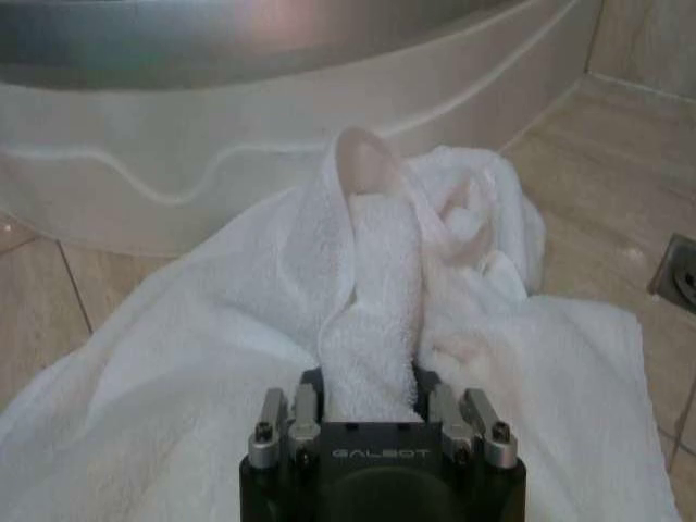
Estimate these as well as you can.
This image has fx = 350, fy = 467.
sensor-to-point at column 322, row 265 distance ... 217 mm
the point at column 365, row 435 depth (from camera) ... 138 mm
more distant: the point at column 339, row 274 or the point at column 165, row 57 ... the point at column 165, row 57
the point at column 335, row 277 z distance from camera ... 217 mm
